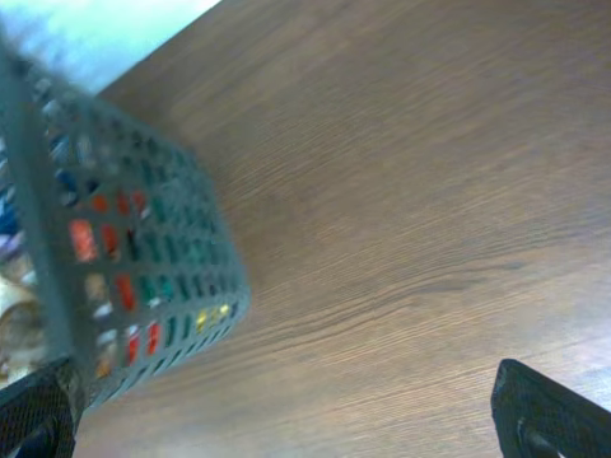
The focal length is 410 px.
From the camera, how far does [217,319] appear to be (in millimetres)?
376

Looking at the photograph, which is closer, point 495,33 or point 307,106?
point 495,33

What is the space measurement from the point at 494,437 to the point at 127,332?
0.329 metres

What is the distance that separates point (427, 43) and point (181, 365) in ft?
1.480

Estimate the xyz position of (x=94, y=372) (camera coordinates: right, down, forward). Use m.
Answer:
(-0.105, 0.071, 0.201)

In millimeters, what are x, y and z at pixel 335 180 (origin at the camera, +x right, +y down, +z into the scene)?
(31, -52, 440)

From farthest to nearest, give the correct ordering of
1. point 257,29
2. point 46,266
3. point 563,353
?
point 257,29 > point 563,353 > point 46,266

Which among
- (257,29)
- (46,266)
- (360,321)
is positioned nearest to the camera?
(46,266)

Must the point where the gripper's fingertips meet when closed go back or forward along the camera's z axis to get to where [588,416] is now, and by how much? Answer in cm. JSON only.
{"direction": "back", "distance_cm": 2.6}

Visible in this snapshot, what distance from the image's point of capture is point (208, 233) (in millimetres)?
419

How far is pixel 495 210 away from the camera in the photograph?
15.16 inches

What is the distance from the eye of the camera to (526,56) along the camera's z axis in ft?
1.259

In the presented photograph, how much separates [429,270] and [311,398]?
0.182m

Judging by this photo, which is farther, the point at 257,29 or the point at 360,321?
the point at 257,29

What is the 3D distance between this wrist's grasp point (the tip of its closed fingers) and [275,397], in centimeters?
38.6

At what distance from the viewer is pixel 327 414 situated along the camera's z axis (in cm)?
42.8

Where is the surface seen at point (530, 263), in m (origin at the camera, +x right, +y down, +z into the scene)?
(0.199, 0.031, 0.373)

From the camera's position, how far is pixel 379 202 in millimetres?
423

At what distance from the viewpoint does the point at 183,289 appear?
325mm

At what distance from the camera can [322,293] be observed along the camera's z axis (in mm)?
438

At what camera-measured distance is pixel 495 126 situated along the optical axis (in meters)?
0.389

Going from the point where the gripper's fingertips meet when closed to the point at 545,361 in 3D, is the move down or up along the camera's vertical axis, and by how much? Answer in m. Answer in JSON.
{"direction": "down", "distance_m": 0.081}

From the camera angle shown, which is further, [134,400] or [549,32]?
[134,400]

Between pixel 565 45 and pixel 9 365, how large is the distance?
0.598 metres

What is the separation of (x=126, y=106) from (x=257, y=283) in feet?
1.013

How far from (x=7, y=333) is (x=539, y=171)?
0.522m

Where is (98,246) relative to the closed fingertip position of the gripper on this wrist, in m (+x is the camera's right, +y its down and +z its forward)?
(-0.123, -0.024, 0.153)
